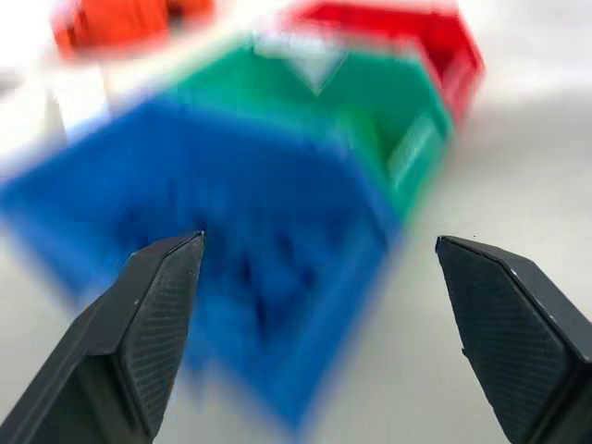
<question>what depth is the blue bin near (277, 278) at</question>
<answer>193 millimetres</answer>
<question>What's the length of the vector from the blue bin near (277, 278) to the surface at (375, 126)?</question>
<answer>159 millimetres</answer>
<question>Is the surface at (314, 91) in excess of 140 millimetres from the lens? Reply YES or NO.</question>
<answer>YES</answer>
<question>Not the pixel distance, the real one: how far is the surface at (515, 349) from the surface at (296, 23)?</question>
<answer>348 millimetres</answer>
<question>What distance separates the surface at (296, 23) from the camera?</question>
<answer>340 millimetres</answer>
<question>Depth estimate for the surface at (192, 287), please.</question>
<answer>93 millimetres</answer>
